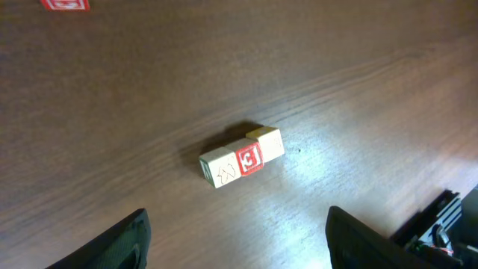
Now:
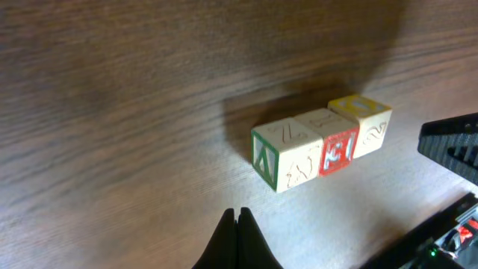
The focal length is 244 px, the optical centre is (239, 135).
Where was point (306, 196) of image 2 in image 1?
[258, 201]
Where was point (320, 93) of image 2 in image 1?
[237, 130]
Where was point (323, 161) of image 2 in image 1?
[241, 166]
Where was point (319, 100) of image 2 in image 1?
[239, 134]
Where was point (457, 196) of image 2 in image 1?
[432, 194]
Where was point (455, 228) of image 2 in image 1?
[437, 222]
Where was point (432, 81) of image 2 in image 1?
[325, 108]
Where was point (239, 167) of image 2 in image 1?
[197, 180]
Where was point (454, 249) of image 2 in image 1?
[445, 244]
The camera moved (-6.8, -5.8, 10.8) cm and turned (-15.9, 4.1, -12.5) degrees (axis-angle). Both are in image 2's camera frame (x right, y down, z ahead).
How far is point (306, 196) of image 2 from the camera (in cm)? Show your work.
Same point in image 1: (258, 201)
Lens distortion: small
With the camera's turn undone = (258, 201) rotated by (15.9, -4.1, 12.5) degrees = (233, 133)
Shift in x = 233 − 306 = -73 px
Pixels from centre = 233 − 239 = -6 px
Depth = (focal length × move right − pixels from centre × move ahead) ÷ shift = (244 × (-6.8) − (-6) × 10.8) ÷ (-73) = (-1659.2 − (-64.8)) ÷ (-73) = -1594.4 ÷ (-73) = 21.8 cm
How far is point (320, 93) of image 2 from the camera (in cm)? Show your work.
Same point in image 1: (237, 130)
Lens distortion: small
With the camera's turn undone = (237, 130) rotated by (15.9, -4.1, 12.5) degrees = (228, 58)
Shift in x = 228 − 320 = -92 px
Pixels from centre = 228 − 239 = -11 px
Depth = (focal length × move right − pixels from centre × move ahead) ÷ shift = (244 × (-6.8) − (-11) × 10.8) ÷ (-92) = (-1659.2 − (-118.8)) ÷ (-92) = -1540.4 ÷ (-92) = 16.7 cm
